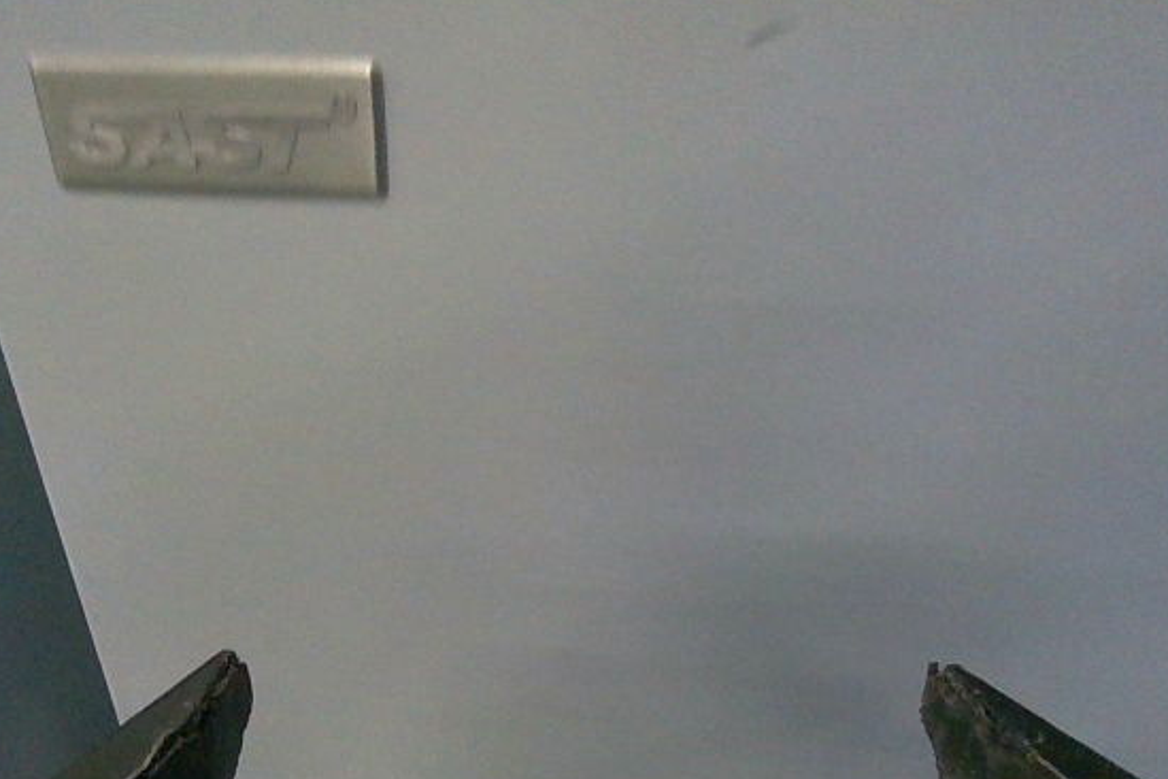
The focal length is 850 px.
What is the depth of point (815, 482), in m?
0.210
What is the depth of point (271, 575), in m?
0.244
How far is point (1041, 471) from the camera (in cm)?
20.1
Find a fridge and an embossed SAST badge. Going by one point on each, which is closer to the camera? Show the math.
Fridge: at (641, 416), depth ~ 21.0 cm
Embossed SAST badge: at (209, 124), depth ~ 18.9 cm
Compare the depths: 18.9 < 21.0
Closer: embossed SAST badge
